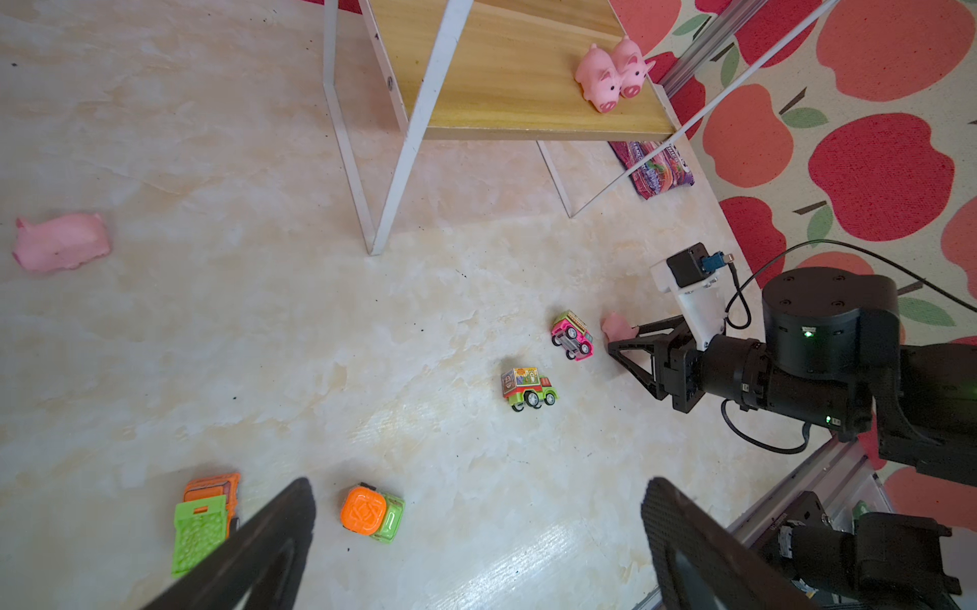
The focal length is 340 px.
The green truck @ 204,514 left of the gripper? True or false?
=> True
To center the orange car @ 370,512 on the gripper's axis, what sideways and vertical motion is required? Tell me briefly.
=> About 0.077 m left and 0.149 m down.
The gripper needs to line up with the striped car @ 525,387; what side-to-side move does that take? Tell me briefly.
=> Roughly 0.047 m right.
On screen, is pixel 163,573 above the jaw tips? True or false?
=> False.
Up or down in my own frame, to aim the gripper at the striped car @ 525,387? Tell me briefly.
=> You'd move down.
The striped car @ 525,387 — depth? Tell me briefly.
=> I'd say 0.337 m.
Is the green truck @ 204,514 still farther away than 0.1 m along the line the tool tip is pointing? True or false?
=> False
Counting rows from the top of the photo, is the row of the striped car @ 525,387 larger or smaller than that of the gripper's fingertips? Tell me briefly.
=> The row number is smaller for the striped car @ 525,387.
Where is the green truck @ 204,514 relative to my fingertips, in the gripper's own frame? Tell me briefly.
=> It's 0.170 m left, 0.120 m down and 0.074 m forward.
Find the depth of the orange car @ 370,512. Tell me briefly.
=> Close to 0.243 m.
